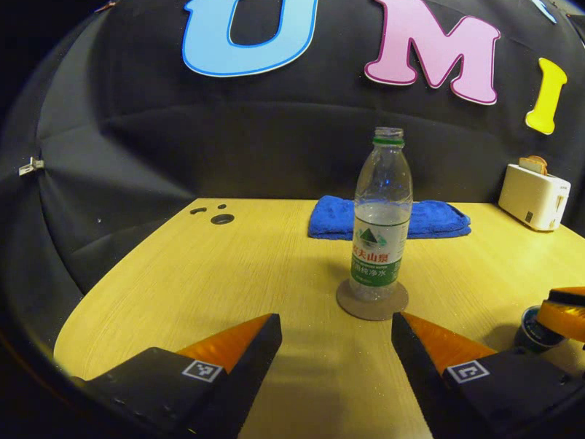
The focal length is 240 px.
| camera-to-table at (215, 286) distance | 31 cm |
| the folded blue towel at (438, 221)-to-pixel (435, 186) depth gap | 11 cm |
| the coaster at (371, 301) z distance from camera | 26 cm |
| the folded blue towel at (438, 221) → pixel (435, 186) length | 17 cm |
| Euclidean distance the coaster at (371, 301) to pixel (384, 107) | 44 cm |
